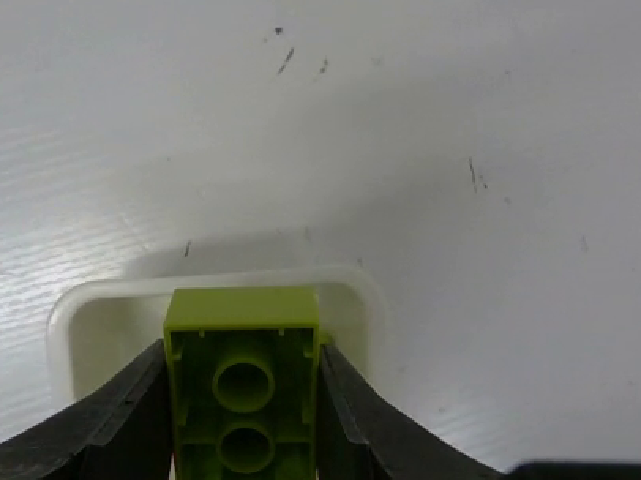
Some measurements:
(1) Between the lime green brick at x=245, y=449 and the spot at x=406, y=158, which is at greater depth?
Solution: The spot at x=406, y=158
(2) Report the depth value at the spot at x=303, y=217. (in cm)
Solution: 24.1cm
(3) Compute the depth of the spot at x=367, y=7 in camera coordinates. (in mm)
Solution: 242mm
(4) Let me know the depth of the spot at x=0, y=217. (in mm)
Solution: 222mm
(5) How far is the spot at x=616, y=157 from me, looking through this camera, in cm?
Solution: 26.1cm
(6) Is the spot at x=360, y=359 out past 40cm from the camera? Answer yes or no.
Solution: No
